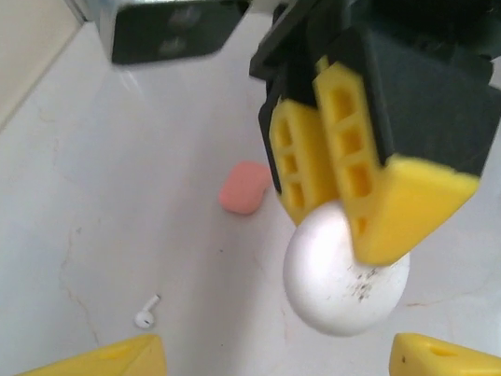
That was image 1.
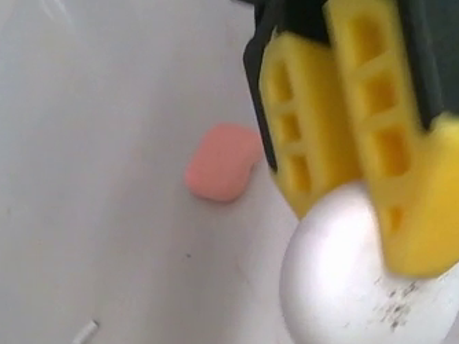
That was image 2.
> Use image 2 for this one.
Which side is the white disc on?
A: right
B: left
A
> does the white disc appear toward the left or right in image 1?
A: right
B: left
A
